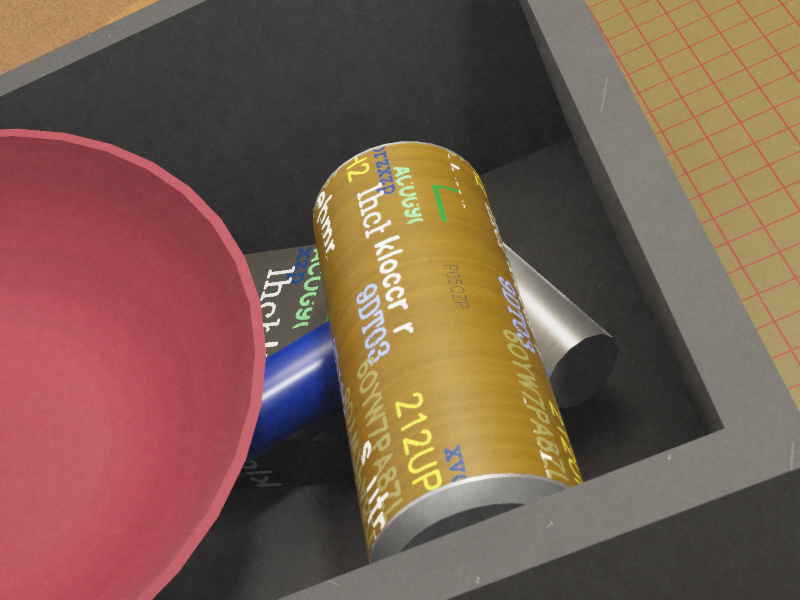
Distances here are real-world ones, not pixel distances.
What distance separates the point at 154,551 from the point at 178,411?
4.8cm

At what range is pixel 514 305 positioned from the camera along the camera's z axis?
12.81 inches

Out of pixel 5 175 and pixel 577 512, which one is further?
pixel 5 175

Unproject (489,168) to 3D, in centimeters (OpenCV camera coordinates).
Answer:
(3.5, -5.1, 48.9)

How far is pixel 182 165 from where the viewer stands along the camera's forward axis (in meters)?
0.463

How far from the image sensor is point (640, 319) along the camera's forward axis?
0.416m

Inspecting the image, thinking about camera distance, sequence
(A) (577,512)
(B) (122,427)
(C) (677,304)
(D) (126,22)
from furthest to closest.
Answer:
1. (D) (126,22)
2. (B) (122,427)
3. (C) (677,304)
4. (A) (577,512)

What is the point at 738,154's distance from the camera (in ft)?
1.477

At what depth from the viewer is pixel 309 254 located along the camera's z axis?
458 millimetres

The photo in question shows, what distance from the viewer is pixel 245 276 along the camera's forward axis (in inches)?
13.79

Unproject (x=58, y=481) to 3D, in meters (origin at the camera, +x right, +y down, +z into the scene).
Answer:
(-0.098, 0.052, 0.363)

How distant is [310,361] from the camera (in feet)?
1.262

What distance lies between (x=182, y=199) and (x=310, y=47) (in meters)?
0.095

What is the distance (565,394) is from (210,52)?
0.170m

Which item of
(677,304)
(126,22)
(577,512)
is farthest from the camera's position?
(126,22)

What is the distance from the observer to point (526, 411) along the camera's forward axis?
0.953 ft

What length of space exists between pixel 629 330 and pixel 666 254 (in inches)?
5.69

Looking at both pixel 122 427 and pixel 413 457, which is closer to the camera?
pixel 413 457

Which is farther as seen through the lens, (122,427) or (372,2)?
(372,2)

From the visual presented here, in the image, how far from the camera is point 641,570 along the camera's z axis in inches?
9.60

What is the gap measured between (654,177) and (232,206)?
0.228 m

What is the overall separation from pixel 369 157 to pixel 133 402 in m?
0.101

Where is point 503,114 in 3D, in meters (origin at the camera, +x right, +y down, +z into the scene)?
(0.039, -0.069, 0.472)
